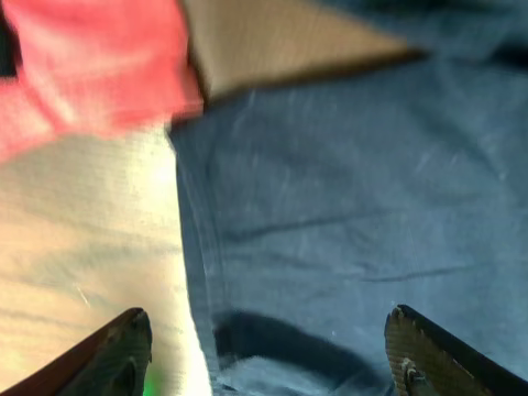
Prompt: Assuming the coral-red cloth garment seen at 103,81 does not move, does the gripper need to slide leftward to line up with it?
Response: Yes

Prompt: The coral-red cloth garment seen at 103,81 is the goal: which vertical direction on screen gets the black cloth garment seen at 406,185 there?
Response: Up

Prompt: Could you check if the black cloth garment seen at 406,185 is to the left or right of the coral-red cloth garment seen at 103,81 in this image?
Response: Right

